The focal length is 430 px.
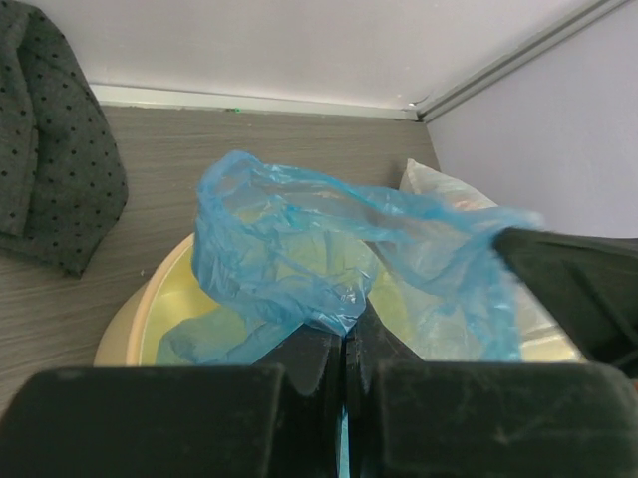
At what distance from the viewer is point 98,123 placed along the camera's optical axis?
468mm

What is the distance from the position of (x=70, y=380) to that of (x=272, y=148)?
2.143 ft

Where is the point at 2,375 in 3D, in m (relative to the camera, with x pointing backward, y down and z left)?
(-0.418, 0.127, 0.293)

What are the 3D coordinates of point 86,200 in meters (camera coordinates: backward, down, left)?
(-0.462, -0.040, 0.240)

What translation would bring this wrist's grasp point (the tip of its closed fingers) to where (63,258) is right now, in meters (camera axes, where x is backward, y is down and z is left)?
(-0.284, 0.000, 0.255)

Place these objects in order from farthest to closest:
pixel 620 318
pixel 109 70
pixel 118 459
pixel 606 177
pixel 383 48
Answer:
pixel 606 177, pixel 383 48, pixel 109 70, pixel 620 318, pixel 118 459

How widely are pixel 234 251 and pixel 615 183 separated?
2.431 ft

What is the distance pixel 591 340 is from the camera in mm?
198

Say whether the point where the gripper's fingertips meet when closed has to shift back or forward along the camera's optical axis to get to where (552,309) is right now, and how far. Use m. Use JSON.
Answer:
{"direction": "forward", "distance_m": 0.053}

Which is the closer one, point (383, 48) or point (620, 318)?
point (620, 318)

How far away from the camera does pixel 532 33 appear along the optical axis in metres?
0.722

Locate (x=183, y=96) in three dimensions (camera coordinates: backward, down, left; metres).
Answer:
(-0.610, -0.198, 0.185)

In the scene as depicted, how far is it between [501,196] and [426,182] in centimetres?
21.3

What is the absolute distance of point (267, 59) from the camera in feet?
1.961

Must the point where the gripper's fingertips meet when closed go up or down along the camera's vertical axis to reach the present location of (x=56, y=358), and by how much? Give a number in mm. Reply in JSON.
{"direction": "down", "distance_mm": 101}

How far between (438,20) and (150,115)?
1.371 ft

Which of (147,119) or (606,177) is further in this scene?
(606,177)

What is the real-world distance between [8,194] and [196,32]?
0.864 ft

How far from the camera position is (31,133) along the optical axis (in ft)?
1.389

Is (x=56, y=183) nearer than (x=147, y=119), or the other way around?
(x=56, y=183)

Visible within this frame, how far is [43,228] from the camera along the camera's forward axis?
44.2cm

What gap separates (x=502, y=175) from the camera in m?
0.835

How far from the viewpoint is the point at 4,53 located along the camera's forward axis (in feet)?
1.295

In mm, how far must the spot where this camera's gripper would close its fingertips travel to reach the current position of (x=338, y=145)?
633

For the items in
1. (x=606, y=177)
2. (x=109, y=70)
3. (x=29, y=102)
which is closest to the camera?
(x=29, y=102)

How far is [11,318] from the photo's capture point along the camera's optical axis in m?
0.433

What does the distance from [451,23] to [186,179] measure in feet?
1.448
